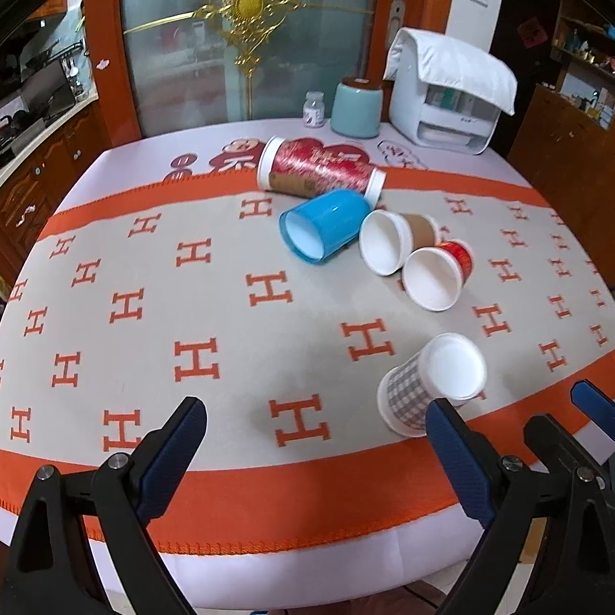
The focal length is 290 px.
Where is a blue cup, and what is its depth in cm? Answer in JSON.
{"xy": [328, 222], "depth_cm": 31.1}
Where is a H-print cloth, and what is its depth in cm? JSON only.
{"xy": [151, 297], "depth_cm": 31.0}
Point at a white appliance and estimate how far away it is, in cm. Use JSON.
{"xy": [452, 90], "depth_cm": 46.3}
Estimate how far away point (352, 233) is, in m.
0.339
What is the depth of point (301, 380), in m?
0.273
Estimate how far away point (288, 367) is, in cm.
27.9
